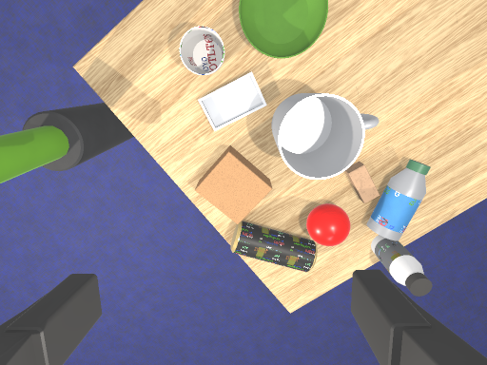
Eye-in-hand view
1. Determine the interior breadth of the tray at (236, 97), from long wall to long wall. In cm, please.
4
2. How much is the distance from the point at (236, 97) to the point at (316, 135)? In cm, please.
13
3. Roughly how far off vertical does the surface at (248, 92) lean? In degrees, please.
90
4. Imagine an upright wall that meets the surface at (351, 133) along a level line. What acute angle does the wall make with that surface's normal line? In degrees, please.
89
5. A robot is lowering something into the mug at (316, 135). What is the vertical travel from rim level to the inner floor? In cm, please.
11
